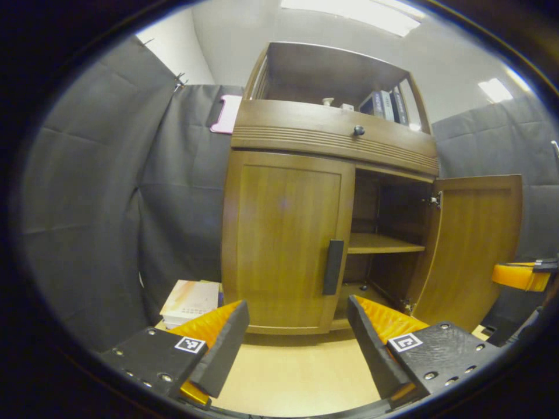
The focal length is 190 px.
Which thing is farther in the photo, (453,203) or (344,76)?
(344,76)

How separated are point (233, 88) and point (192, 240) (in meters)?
1.159

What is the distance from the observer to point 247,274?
1.362 feet

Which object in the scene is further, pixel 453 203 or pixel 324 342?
pixel 324 342

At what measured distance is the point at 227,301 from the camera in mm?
417

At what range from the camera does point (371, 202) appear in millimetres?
784

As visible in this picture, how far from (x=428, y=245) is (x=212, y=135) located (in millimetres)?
1185

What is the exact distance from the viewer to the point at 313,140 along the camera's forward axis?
406 millimetres

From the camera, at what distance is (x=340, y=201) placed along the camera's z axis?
40.8 centimetres

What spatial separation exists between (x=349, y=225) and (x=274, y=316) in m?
0.338

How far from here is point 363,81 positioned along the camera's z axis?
0.573 meters

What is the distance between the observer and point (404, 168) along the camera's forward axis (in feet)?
1.336

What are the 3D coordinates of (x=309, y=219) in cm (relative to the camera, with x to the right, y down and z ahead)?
(6.7, 2.6, 41.1)

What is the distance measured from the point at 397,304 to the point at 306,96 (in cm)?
107.5

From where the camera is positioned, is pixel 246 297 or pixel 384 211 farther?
pixel 384 211

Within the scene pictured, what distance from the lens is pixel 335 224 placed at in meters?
0.411

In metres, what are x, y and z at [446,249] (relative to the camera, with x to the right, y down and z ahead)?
(0.443, 0.121, 0.336)
